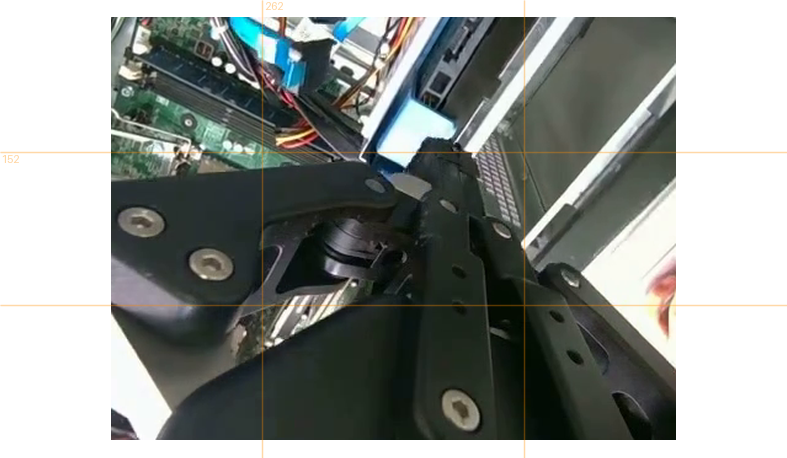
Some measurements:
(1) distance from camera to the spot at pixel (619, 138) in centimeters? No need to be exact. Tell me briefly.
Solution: Roughly 17 cm.
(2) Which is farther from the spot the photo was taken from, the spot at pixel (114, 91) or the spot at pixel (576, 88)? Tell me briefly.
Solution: It would be the spot at pixel (114, 91).
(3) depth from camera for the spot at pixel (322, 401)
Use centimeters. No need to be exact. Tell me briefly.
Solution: It's about 6 cm away.
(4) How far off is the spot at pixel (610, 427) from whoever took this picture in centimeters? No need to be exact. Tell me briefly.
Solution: It's 7 cm away.
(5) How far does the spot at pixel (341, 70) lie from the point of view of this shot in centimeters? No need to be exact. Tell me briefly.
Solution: Depth: 32 cm.
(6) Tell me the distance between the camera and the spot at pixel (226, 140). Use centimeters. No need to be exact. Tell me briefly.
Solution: Roughly 35 cm.
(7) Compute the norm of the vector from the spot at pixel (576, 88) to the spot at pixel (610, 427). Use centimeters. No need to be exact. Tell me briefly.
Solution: Roughly 23 cm.
